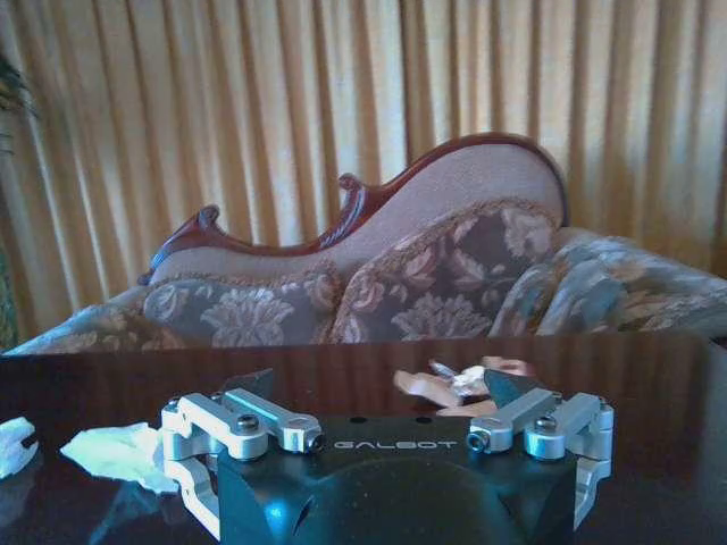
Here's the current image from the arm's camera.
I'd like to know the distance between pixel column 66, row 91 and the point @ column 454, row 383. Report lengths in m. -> 2.56
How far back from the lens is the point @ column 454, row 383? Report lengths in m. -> 0.41
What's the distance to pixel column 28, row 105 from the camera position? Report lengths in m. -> 2.18
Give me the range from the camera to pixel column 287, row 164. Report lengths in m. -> 2.20
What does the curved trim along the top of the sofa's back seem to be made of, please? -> Carved, polished wood
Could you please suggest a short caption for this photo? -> Robot gripper facing an ornate sofa
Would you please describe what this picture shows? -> A robot gripper reaches over a dark, glossy table with crumpled white pieces and a few light brown items on it, with a floral sofa and long pleated curtains behind.
